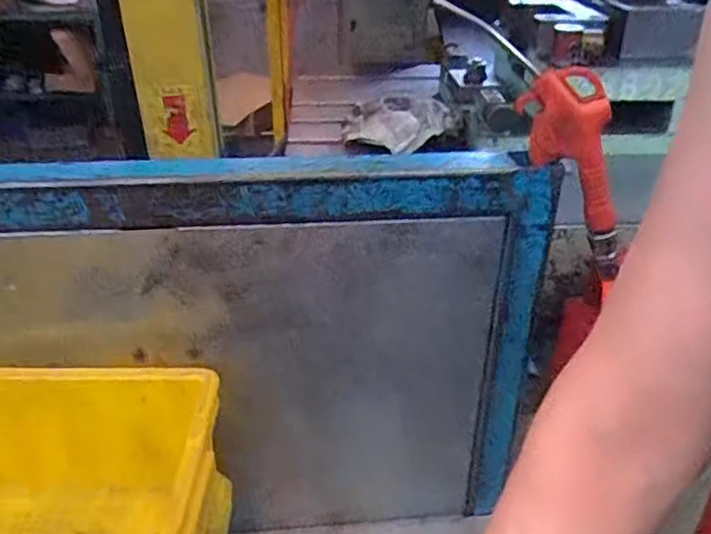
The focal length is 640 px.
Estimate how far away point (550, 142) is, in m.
0.51
